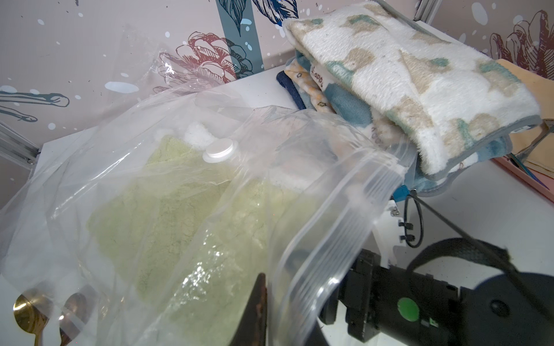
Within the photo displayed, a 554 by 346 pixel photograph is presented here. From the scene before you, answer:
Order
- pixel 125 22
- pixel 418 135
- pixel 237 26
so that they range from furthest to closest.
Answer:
pixel 237 26
pixel 125 22
pixel 418 135

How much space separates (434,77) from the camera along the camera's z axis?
0.817 ft

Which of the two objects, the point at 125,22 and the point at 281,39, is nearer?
the point at 125,22

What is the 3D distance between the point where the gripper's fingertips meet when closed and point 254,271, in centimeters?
17.5

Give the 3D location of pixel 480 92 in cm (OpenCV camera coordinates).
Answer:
(25.8, -9.0, 24.4)

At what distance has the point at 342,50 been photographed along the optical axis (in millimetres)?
300

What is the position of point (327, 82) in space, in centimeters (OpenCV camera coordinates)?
(8.8, -13.9, 33.3)

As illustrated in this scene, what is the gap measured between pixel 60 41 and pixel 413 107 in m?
0.636

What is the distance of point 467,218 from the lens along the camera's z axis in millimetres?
302

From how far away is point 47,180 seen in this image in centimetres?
40.3

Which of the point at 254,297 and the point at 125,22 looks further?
the point at 125,22

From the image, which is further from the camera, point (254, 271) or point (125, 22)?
point (125, 22)

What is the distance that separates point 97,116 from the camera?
498 mm

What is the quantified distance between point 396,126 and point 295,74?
0.257m

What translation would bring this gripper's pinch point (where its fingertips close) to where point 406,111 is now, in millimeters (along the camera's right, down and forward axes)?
(153, -113, 132)

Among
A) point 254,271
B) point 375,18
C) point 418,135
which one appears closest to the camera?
point 418,135

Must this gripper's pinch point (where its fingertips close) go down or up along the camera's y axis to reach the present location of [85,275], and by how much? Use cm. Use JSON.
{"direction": "down", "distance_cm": 10.3}

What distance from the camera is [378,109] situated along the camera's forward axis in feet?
0.821

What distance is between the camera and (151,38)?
44.2 centimetres

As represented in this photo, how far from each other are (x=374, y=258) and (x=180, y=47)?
565mm

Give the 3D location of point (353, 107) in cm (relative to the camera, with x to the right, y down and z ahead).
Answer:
(11.9, -8.8, 29.7)

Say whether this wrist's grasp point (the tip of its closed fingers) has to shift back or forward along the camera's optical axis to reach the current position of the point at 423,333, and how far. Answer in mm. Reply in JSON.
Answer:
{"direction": "forward", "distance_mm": 49}

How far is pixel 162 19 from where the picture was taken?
16.86 inches

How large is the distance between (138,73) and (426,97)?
591 millimetres

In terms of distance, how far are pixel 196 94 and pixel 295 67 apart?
0.261m

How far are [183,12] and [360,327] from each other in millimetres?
594

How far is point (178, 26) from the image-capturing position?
1.468ft
